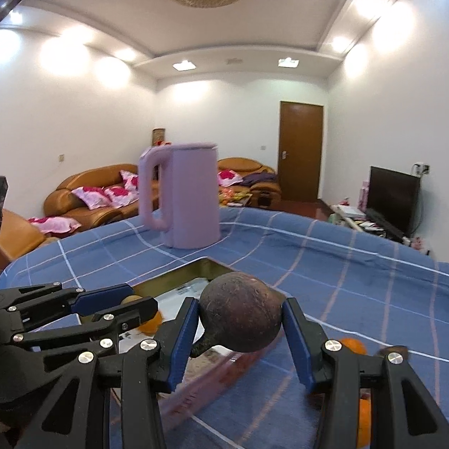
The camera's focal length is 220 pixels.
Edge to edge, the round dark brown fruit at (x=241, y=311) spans 4 cm.
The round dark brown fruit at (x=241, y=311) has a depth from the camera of 10 cm.
